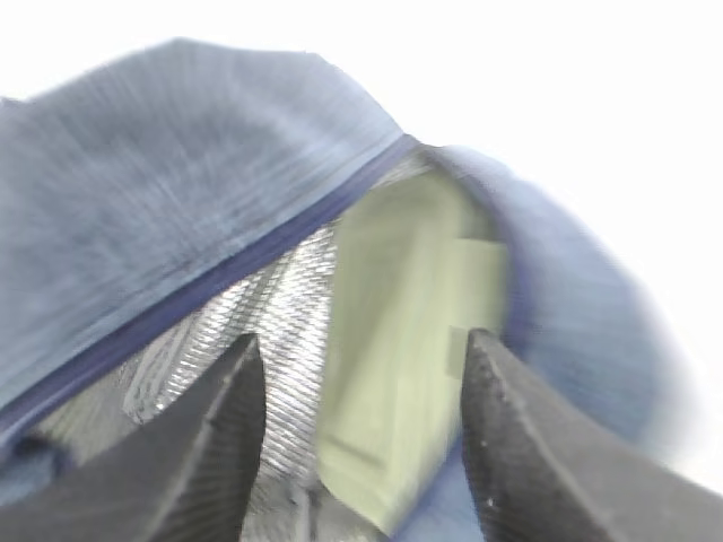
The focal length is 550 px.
1. What's the camera's distance to point (x=503, y=85) (mm)? Number only.
318
2. How far off is point (x=403, y=80) from whoever took this picture (mm)? Number only.
420
3. I want to know how far point (x=223, y=167) is from the camera. (in mm) Number only.
123
4. How much more depth does point (x=260, y=405) have than point (x=132, y=443) (mm)? Number only.
34
5. Tell me the distance from the viewpoint to point (x=689, y=71). (in mm) Number only.
216
6. From the camera's point of view, is point (x=157, y=232) more than 300 mm away? Yes or no?
No
